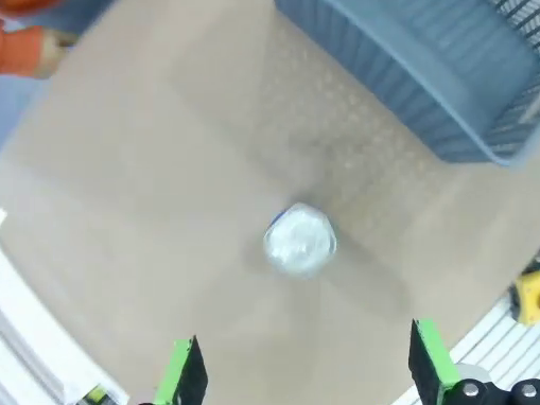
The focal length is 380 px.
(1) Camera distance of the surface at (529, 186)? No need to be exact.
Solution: 15 inches
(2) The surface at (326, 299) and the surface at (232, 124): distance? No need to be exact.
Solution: 9 inches
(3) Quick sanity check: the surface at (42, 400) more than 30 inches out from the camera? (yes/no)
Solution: no
